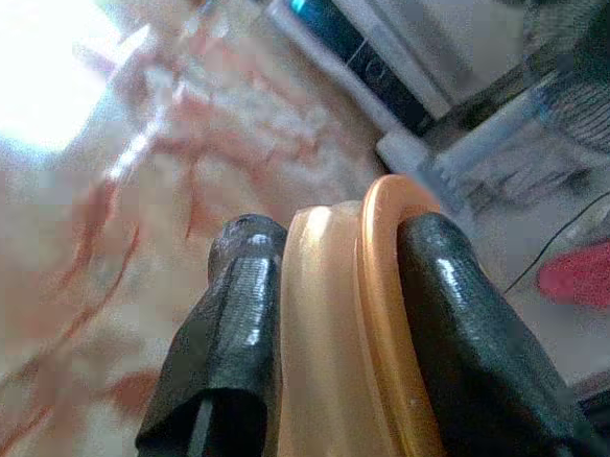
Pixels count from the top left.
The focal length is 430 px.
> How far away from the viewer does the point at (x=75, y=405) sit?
Around 12.1 cm.
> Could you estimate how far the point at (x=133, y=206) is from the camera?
Close to 18.5 cm.
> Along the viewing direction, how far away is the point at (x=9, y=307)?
It's about 12.4 cm away.
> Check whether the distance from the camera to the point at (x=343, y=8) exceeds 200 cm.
no
